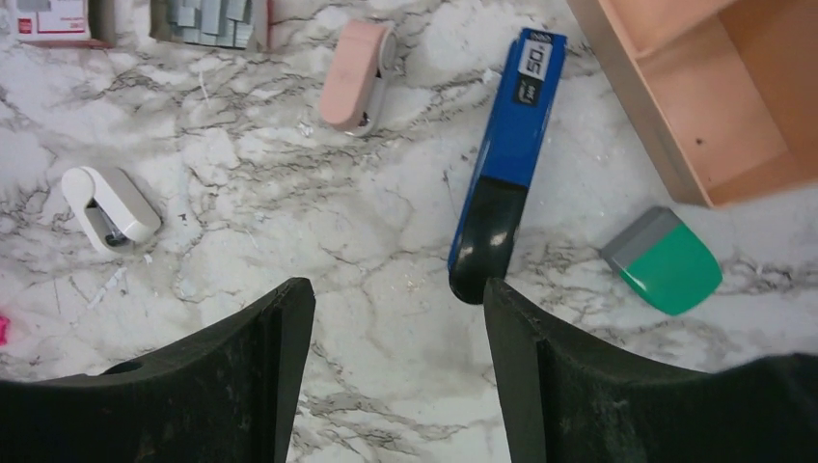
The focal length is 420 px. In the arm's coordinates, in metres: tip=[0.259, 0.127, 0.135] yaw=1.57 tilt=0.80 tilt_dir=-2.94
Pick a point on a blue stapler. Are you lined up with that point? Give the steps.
Blue stapler: pixel (524, 100)
Going straight down, the gripper lands at: (444, 246)
Gap right in the picture ~ 0.047 m
Gap up in the picture ~ 0.079 m
Picture right, in the arm's axes = (cos(yaw), sin(yaw)) = (cos(1.57), sin(1.57)) = (0.001, 1.000)
Picture up, in the arm's axes = (-sin(yaw), cos(yaw)) = (-1.000, 0.001)
Move = gap right * picture right + gap up * picture up = 0.047 * (0.001, 1.000) + 0.079 * (-1.000, 0.001) = (-0.079, 0.047) m
Target = tip + move = (0.259, 0.127) + (-0.079, 0.047) = (0.180, 0.174) m
Length of the move = sqrt((-0.079)**2 + 0.047**2) = 0.092 m
Lined up (within 0.02 m)? 0.092 >= 0.02, so no
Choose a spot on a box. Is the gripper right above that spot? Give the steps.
Box: pixel (708, 62)
Going straight down, the gripper lands at: (444, 246)
Gap right in the picture ~ 0.145 m
Gap up in the picture ~ 0.103 m
Picture right, in the arm's axes = (cos(yaw), sin(yaw)) = (cos(1.57), sin(1.57)) = (0.001, 1.000)
Picture up, in the arm's axes = (-sin(yaw), cos(yaw)) = (-1.000, 0.001)
Move = gap right * picture right + gap up * picture up = 0.145 * (0.001, 1.000) + 0.103 * (-1.000, 0.001) = (-0.103, 0.145) m
Target = tip + move = (0.259, 0.127) + (-0.103, 0.145) = (0.156, 0.272) m
Length of the move = sqrt((-0.103)**2 + 0.145**2) = 0.178 m
Lined up (within 0.02 m)? 0.178 >= 0.02, so no
